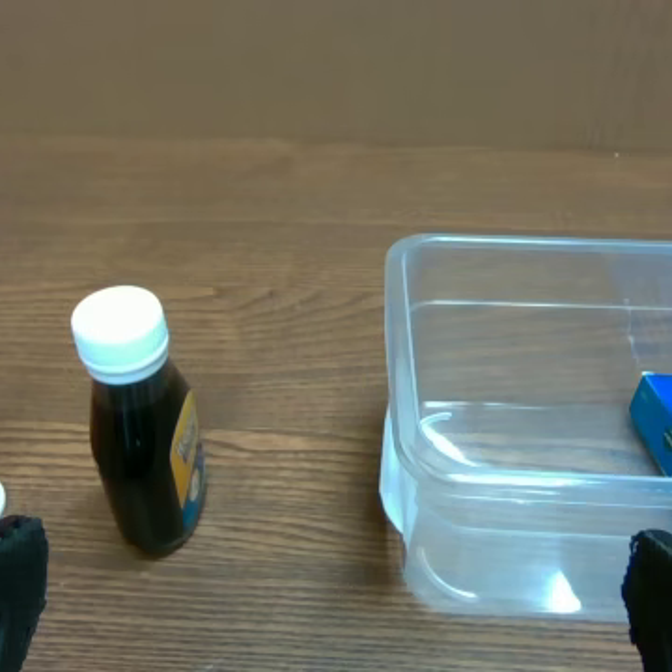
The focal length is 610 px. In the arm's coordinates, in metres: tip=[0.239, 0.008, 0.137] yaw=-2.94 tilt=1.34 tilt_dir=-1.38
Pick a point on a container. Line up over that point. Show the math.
Container: pixel (516, 336)
Where the gripper would land: below the picture
Offset right in the picture ≈ 0.097 m
Offset up in the picture ≈ 0.191 m
Picture right, in the arm's axes = (cos(yaw), sin(yaw)) = (cos(-2.94), sin(-2.94)) = (-0.980, -0.200)
Picture up, in the arm's axes = (-sin(yaw), cos(yaw)) = (0.200, -0.980)
Move = offset right × picture right + offset up × picture up = 0.097 × (-0.980, -0.200) + 0.191 × (0.200, -0.980) = (-0.057, -0.207) m
Target = tip + move = (0.239, 0.008) + (-0.057, -0.207) = (0.182, -0.199) m
Distance to move = √((-0.057)² + (-0.207)²) = 0.215 m
Already lined up (within 0.02 m)? 0.215 ≥ 0.02, so no
